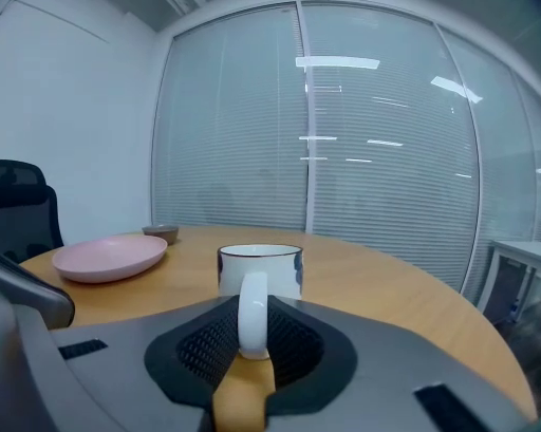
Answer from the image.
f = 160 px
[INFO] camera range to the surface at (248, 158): 786 mm
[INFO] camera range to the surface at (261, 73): 719 mm
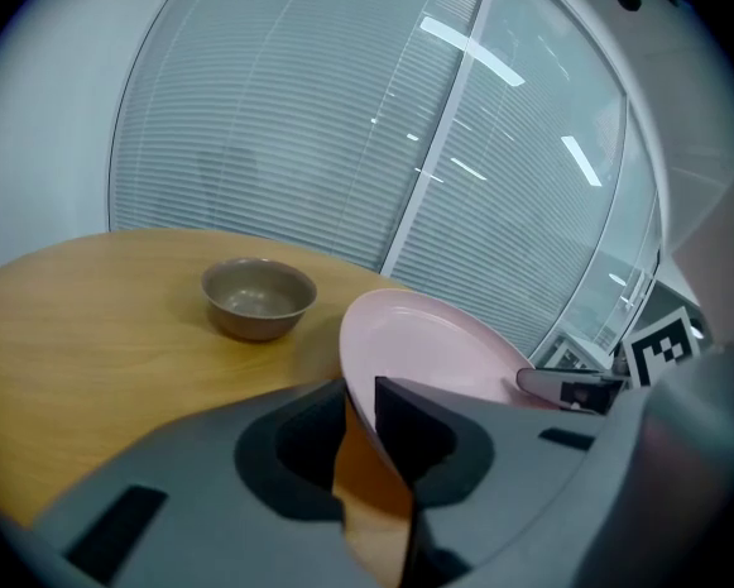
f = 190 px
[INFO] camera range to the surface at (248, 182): 397 mm
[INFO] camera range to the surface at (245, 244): 343 mm
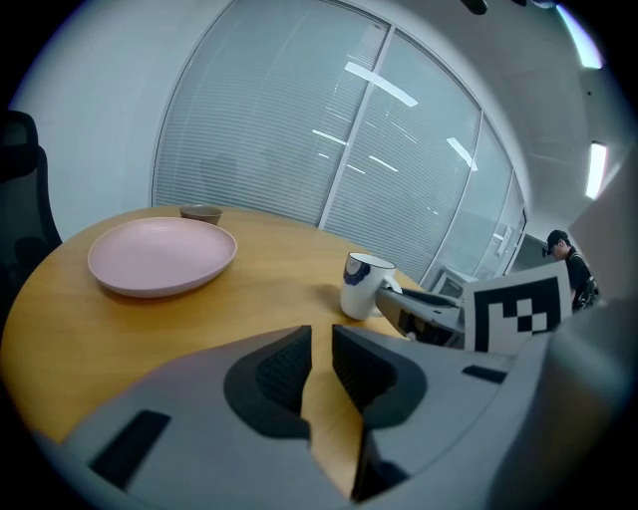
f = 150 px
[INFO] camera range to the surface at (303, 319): 188 mm
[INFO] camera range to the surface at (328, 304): 234 mm
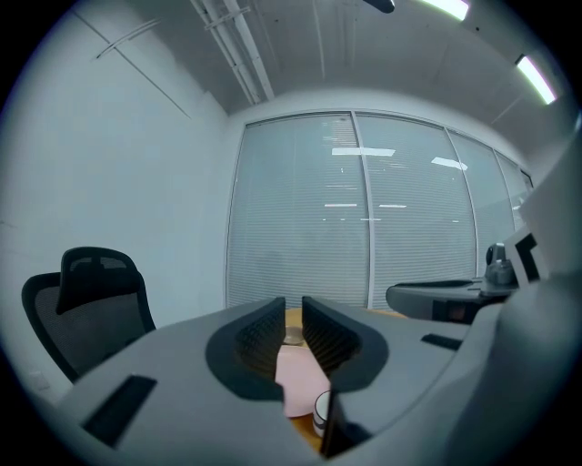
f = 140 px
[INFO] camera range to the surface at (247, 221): 995 mm
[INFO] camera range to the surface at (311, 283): 842 mm
